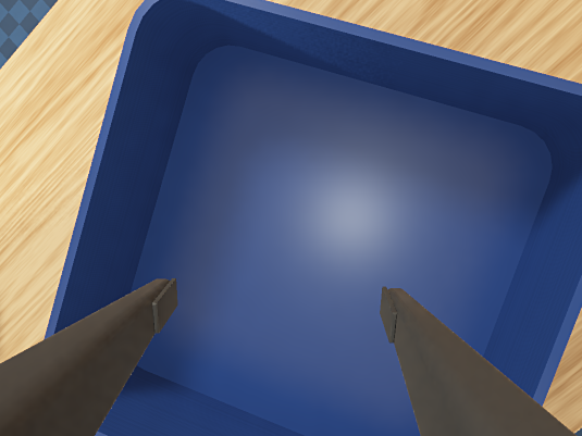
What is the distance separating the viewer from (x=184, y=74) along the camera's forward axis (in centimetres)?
31.7

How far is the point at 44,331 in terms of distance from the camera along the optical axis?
0.367 meters

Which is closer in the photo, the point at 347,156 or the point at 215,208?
the point at 347,156

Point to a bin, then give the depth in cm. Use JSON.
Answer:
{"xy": [322, 215], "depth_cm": 31.5}

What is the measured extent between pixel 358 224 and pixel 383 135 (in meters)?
0.071

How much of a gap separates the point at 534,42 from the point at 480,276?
175mm

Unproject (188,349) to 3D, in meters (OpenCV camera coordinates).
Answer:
(-0.086, 0.111, 0.339)

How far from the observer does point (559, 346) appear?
0.211 m

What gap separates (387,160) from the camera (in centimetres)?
30.4

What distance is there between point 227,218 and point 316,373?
144 millimetres

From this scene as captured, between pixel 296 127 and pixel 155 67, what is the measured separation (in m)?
0.109

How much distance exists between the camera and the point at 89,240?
271mm

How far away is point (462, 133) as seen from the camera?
293 mm

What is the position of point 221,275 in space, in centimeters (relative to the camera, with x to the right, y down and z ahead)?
(-5.7, 4.8, 33.2)

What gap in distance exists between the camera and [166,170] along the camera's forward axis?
0.337m

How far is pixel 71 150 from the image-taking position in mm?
355
